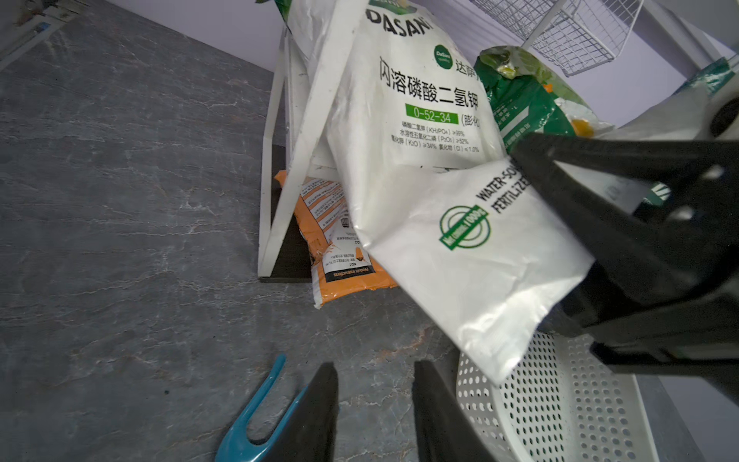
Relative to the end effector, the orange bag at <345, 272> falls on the left.
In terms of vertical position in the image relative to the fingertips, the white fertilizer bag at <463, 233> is further up.
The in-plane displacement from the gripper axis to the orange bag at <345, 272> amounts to 2.7 cm left and 6.3 cm down.
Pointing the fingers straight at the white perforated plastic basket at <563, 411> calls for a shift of 27.6 cm right and 30.3 cm down.
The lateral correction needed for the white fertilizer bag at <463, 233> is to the right.
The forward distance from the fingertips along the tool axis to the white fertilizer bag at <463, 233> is 2.4 cm.
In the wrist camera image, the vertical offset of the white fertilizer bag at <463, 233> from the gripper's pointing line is 4.2 cm up.
